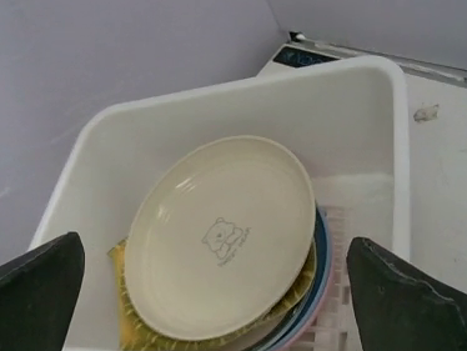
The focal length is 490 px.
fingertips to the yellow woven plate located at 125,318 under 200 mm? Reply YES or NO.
NO

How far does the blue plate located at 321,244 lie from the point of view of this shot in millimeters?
Around 444 mm

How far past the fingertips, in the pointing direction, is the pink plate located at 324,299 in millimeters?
Around 119 mm

